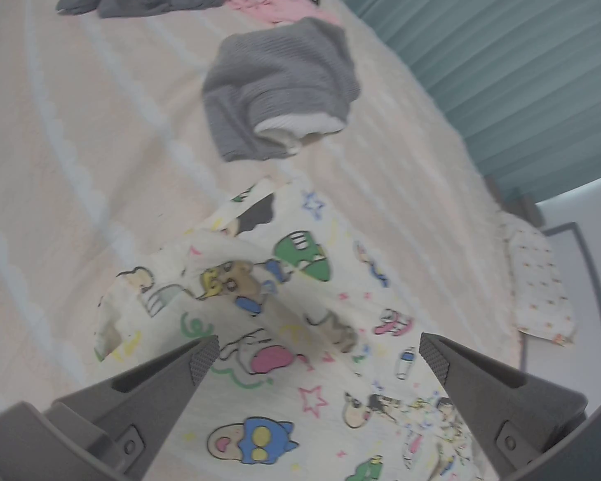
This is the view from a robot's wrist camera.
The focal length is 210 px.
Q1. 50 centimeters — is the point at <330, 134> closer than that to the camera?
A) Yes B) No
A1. A

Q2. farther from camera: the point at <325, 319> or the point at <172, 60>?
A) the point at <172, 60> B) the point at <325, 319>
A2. A

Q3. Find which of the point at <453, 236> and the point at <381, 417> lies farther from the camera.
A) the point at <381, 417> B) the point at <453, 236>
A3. B

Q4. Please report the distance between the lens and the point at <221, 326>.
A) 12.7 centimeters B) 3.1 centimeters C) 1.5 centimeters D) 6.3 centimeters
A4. A

